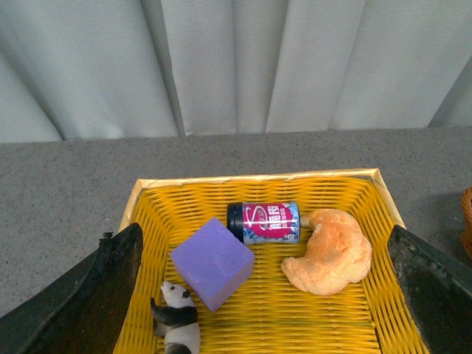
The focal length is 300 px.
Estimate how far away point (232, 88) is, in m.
0.386
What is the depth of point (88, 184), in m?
0.405
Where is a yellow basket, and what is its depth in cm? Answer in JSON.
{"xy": [269, 316], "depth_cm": 29.7}
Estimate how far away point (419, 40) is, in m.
0.349
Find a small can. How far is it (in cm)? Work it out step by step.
Pixel: (256, 223)
Opposite edges: (226, 224), (299, 221)
Size in pixels = √((299 − 226)² + (224 − 221)²) = 73 px
Actual size ≈ 7.6 cm
Depth = focal length × actual size ÷ size in pixels = 300 × 7.6 ÷ 73 = 31.2 cm
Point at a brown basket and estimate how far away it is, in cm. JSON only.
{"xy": [467, 198], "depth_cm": 30.7}
